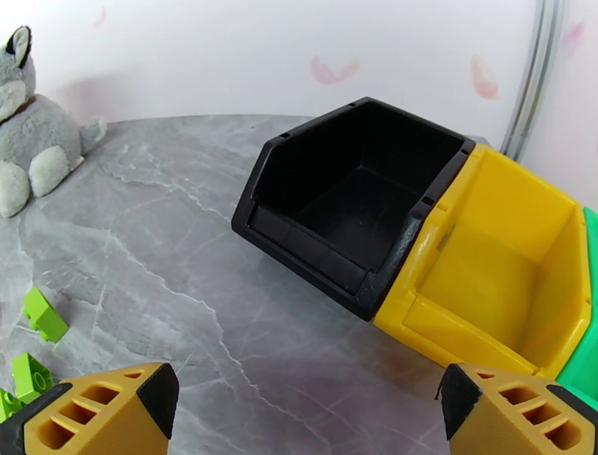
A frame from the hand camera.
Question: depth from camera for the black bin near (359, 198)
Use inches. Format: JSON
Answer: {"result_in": 11.7}

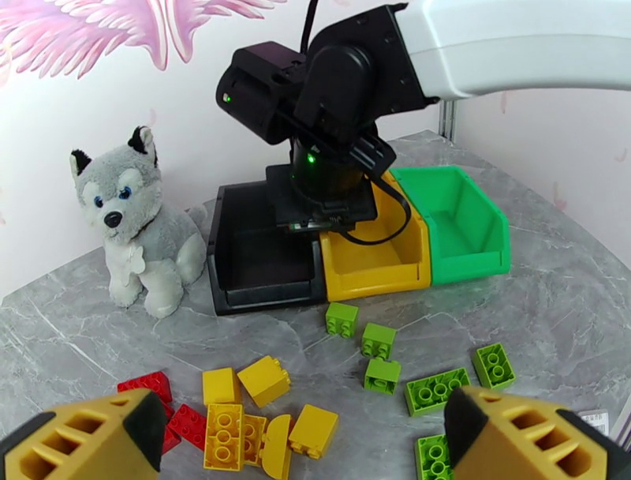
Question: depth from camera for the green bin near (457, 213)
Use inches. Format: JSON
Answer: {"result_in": 18.5}

